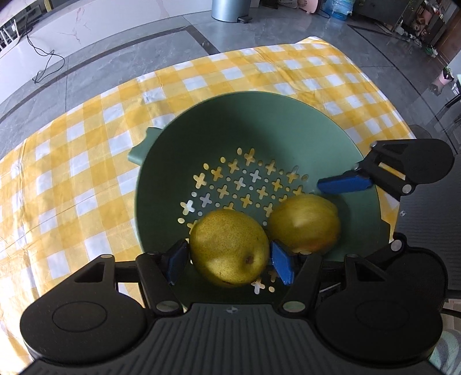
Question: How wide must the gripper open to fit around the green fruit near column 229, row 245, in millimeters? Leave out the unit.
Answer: 54

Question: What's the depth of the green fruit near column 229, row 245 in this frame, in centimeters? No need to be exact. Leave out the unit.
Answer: 13

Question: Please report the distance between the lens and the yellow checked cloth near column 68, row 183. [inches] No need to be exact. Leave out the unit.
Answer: 8

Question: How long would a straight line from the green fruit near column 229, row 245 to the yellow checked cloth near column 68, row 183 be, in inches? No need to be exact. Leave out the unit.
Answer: 9

